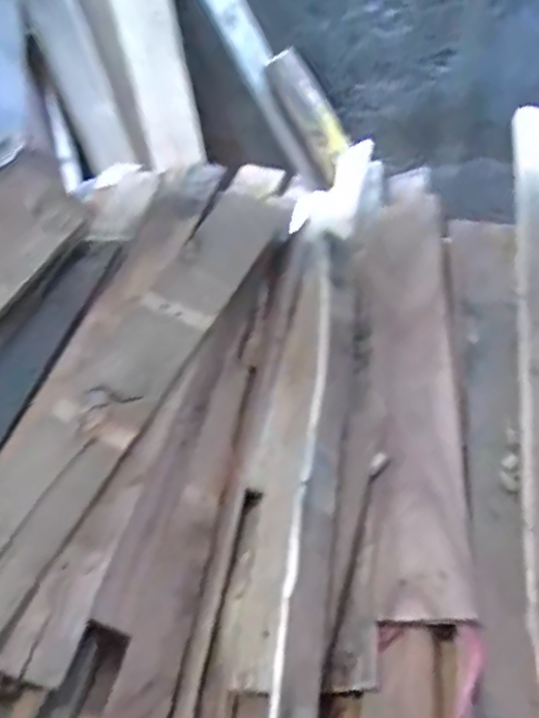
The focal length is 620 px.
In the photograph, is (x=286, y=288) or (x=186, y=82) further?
(x=186, y=82)

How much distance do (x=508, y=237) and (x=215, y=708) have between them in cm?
89.7

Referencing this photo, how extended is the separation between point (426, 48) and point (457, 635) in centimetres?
166.5

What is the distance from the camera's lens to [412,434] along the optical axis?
90.1cm

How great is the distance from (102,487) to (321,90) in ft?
4.99

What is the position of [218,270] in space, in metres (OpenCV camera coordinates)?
(-0.100, -0.175, 1.226)

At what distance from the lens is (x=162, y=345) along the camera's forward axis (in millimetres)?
1029

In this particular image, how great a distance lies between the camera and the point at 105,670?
822 mm

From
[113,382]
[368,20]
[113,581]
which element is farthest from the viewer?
[368,20]

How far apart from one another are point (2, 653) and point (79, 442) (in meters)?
0.29

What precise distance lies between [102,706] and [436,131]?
5.888 ft

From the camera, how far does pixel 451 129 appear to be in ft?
6.32

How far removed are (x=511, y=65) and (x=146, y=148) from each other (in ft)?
3.64

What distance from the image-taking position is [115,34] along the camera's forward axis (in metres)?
1.81

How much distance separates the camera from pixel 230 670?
79.7cm

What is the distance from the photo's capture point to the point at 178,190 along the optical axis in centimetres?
128.9

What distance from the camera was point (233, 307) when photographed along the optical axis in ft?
3.83

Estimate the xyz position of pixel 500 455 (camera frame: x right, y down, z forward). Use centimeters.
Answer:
(32.1, 13.5, 86.1)

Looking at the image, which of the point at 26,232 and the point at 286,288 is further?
the point at 286,288

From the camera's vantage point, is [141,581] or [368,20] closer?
[141,581]

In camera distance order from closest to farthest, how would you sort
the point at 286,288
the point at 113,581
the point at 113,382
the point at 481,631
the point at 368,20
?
the point at 481,631 < the point at 113,581 < the point at 113,382 < the point at 286,288 < the point at 368,20

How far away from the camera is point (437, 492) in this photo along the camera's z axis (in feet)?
2.73

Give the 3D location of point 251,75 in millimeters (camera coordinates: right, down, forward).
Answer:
(-54, -871, 1896)
